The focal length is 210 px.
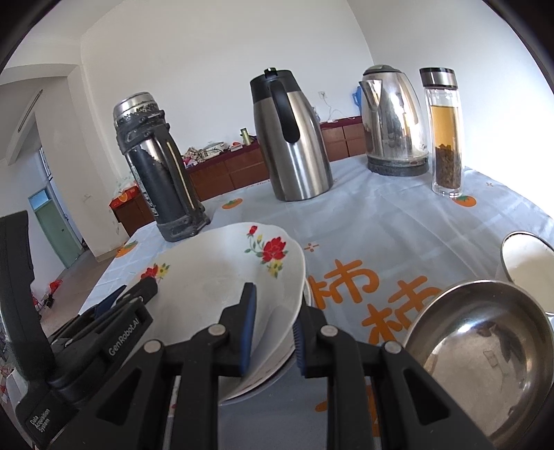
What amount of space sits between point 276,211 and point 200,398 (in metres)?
0.37

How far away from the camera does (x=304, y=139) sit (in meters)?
0.35

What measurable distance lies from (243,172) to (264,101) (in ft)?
5.76

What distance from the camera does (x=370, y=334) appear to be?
0.15 meters

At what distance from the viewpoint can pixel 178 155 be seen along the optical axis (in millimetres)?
354

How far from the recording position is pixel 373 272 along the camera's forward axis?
0.663 feet

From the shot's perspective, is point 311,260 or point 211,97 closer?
point 311,260

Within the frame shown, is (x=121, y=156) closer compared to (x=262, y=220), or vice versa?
(x=262, y=220)

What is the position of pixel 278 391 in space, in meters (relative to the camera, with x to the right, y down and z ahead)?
(0.006, 0.120, 0.132)

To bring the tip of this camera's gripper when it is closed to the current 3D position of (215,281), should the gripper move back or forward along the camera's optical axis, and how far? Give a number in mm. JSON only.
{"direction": "forward", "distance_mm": 52}

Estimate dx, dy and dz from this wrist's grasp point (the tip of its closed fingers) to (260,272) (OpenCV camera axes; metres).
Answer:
(-0.008, -0.010, 0.025)

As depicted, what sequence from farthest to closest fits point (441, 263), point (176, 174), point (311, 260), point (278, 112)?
1. point (176, 174)
2. point (278, 112)
3. point (311, 260)
4. point (441, 263)

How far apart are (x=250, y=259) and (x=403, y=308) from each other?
0.14m

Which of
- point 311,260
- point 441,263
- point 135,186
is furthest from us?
point 135,186

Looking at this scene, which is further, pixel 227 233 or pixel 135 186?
pixel 135 186

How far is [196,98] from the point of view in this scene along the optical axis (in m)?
1.92

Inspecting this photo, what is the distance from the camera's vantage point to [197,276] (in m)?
0.19

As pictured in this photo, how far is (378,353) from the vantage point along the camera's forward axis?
0.209 feet

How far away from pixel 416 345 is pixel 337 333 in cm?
5.9

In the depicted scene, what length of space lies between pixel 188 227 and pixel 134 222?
2.33 m

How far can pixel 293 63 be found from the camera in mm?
1748

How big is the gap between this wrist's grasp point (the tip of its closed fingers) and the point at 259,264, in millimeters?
36

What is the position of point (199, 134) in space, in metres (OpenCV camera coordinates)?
(-0.816, -1.176, 2.142)

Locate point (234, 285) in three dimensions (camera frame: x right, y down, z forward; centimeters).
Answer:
(-3.0, 4.1, 17.2)

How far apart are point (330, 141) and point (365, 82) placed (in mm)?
1750

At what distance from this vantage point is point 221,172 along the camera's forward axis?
2013 mm

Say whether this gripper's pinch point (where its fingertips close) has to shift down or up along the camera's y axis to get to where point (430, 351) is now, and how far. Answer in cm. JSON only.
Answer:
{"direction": "down", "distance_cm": 2.8}
